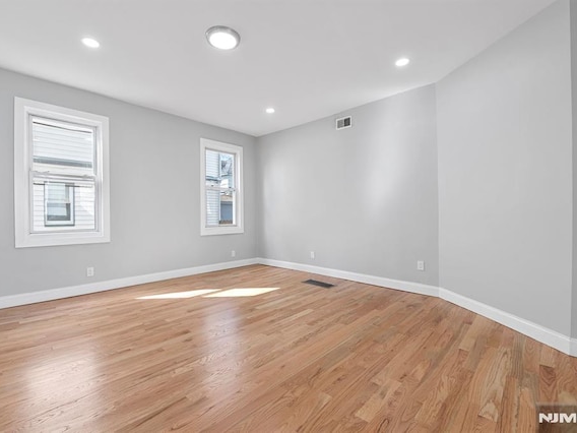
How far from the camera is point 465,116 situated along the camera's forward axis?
3.13m

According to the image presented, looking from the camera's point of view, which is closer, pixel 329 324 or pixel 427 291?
pixel 329 324

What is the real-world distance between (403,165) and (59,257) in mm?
4775

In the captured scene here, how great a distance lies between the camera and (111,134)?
3.82m

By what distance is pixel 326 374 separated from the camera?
1816 millimetres

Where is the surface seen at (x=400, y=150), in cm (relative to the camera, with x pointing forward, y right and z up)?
(387, 156, 92)

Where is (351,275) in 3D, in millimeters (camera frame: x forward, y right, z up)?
(4422, 1014, -964)

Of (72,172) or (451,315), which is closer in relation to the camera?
(451,315)

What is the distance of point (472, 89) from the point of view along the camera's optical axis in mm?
3044

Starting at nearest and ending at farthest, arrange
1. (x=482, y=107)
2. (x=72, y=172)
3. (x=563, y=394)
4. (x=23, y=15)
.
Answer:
(x=563, y=394)
(x=23, y=15)
(x=482, y=107)
(x=72, y=172)

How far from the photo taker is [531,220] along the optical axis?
2.47m

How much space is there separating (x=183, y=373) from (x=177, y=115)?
13.5 ft

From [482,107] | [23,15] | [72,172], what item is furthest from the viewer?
[72,172]

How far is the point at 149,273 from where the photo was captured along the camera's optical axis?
4221mm

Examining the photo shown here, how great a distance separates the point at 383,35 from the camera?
8.47ft

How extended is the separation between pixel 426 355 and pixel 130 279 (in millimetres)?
3954

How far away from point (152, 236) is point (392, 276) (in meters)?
3.76

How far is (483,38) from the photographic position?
106 inches

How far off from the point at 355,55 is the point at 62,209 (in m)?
4.16

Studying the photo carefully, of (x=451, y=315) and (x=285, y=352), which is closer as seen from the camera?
(x=285, y=352)

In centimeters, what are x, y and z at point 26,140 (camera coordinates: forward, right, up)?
(312, -320, 92)

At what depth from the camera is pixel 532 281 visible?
2.46 meters

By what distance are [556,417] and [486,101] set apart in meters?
2.72
